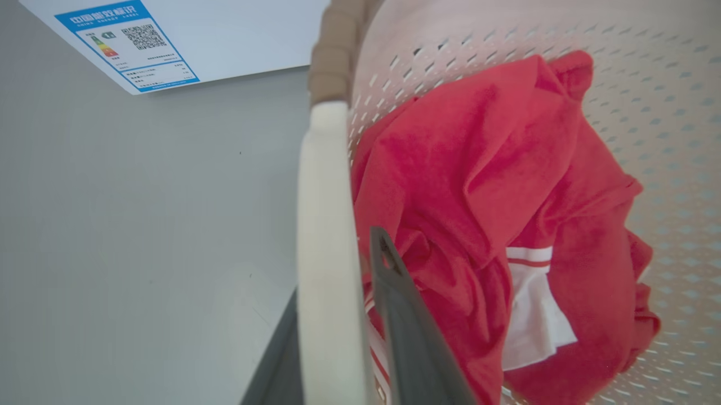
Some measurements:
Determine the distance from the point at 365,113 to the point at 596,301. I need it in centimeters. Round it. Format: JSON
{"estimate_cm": 16}
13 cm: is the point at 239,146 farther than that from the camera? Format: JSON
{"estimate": true}
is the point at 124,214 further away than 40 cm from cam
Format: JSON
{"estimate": false}
